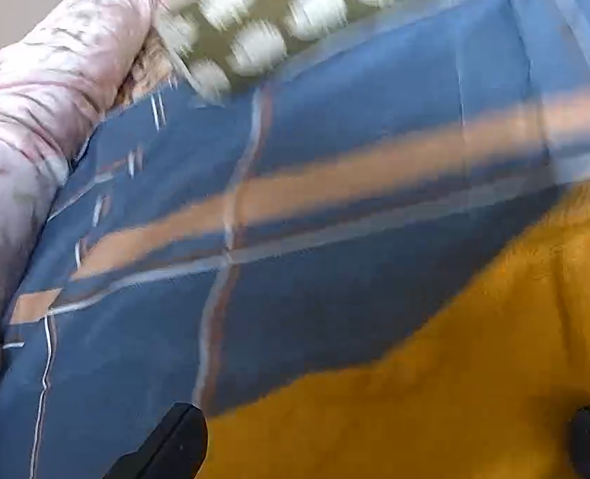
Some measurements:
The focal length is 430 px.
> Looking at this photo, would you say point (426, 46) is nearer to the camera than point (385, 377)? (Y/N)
N
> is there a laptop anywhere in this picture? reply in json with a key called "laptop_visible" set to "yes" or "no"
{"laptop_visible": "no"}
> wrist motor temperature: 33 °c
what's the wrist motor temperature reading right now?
it's 33 °c
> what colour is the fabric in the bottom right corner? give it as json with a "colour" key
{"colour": "mustard yellow"}
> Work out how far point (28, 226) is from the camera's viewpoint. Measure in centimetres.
41.1
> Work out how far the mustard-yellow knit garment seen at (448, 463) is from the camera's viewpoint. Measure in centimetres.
9.4
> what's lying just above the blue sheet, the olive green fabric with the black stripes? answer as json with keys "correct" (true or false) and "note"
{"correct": false, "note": "the olive green fabric has whitish spots on it, not black stripes"}
